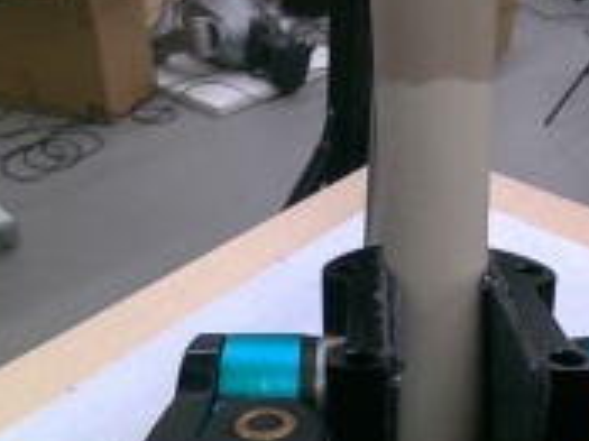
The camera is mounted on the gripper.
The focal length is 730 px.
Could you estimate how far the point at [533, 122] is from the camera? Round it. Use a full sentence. Seen from the camera, the point at [533, 122] lies at a depth of 2.44 m.
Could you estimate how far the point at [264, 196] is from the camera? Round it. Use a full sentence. Seen from the camera, the point at [264, 196] lies at a depth of 1.98 m.
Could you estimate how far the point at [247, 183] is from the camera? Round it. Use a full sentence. Seen from the camera, the point at [247, 183] lies at a depth of 2.05 m.
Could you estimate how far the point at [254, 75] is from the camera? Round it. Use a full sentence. Seen from the camera, the point at [254, 75] lies at a depth of 2.63 m.
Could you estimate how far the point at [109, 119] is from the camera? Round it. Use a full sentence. Seen from the camera, the point at [109, 119] lies at a depth of 2.39 m.
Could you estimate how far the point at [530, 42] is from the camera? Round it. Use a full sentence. Seen from the camera, the point at [530, 42] lies at a depth of 3.17 m.
